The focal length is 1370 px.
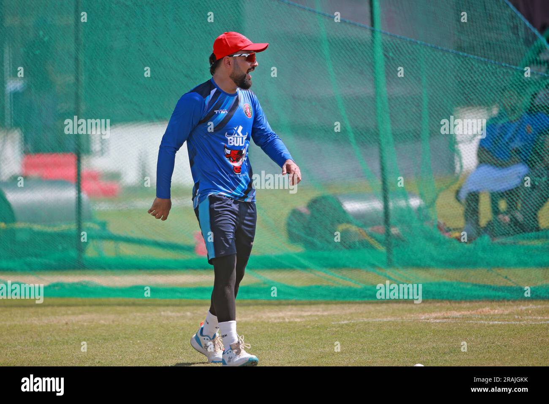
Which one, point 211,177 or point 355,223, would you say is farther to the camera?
point 355,223

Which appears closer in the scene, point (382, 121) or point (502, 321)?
point (502, 321)

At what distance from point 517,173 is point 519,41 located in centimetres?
143

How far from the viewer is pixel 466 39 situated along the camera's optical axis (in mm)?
15273

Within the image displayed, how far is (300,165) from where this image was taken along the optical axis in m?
16.0

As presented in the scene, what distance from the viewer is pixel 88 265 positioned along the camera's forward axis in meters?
16.1

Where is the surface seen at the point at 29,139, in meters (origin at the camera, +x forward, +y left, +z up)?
(16.53, 2.94, 0.75)

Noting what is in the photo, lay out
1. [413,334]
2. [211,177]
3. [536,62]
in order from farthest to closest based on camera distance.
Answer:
[536,62] > [413,334] > [211,177]

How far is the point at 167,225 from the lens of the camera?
53.3 feet

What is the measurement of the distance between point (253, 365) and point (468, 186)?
6.73m

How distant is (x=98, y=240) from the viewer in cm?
1622

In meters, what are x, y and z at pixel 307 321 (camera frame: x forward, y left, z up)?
(13.13, -0.31, -1.14)

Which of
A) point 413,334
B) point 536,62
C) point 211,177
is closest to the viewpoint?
point 211,177

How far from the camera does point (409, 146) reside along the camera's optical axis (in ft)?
51.6

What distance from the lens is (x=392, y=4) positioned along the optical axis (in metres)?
16.1

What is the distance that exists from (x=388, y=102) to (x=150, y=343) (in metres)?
5.57

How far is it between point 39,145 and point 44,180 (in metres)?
0.44

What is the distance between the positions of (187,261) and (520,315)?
4795 millimetres

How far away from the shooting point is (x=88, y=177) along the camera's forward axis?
54.4ft

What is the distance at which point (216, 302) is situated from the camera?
9344 mm

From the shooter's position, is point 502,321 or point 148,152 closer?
point 502,321

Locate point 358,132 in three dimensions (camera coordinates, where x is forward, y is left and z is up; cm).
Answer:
(1598, -98, 81)

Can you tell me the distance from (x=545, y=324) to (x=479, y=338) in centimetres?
120
